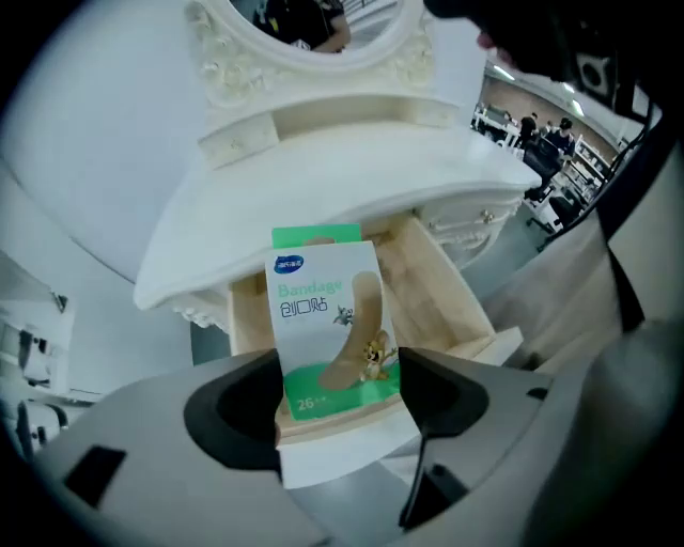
At which pixel can you see the bare-wood drawer, and how far away, in meters?
Answer: <454, 303>, 0.208m
Any idea how far the spot at <223, 396> is from the spot at <331, 324>?
Answer: 0.058m.
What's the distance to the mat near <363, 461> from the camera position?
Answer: Not in view.
Work out how far the glossy rectangular bandage box is from the camera's viewpoint.
Answer: 0.085m.
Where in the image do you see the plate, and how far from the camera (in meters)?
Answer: Plate not visible.
